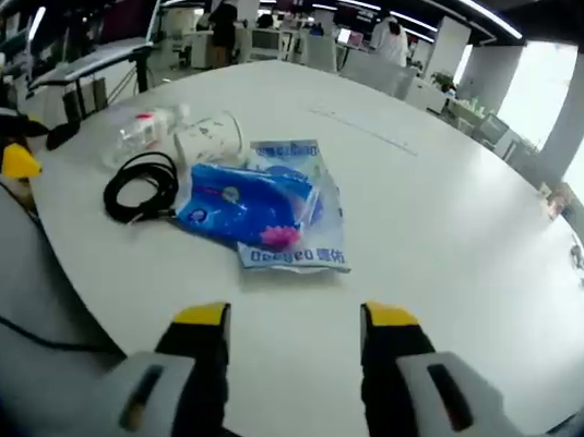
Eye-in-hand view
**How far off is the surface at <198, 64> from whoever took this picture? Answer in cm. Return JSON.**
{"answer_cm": 323.7}

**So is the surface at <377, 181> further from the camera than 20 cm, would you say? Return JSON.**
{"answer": true}

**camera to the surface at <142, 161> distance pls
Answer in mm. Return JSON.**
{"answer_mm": 286}

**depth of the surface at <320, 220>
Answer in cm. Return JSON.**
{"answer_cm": 25.3}

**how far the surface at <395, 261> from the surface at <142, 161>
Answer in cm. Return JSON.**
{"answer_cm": 37.3}

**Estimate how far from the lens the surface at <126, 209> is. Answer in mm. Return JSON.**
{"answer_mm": 210}

